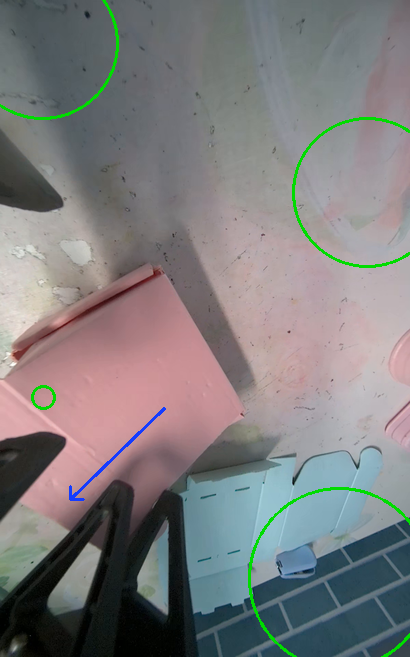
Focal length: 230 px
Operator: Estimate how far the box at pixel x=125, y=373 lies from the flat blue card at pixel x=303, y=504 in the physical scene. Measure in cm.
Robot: approx 38.2 cm
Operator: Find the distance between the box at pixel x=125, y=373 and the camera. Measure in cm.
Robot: The box at pixel x=125, y=373 sits about 15.2 cm away.
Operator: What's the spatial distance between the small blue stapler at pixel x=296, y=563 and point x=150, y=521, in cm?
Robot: 39.4 cm or so.
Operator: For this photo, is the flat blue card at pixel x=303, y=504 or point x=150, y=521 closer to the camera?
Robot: Going with point x=150, y=521.
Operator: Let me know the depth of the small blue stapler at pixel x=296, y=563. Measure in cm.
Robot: I'd say 38.6 cm.
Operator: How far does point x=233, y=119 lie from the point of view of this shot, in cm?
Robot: I'd estimate 16.9 cm.
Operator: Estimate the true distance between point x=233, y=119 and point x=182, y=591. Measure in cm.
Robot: That's roughly 31.5 cm.
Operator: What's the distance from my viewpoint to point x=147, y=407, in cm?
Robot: That's 16.4 cm.
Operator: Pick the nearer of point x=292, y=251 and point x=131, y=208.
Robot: Point x=131, y=208 is nearer the lens.
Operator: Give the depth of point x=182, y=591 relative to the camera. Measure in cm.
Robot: Point x=182, y=591 sits about 14.0 cm away.
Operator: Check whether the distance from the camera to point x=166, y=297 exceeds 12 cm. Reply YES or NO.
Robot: YES
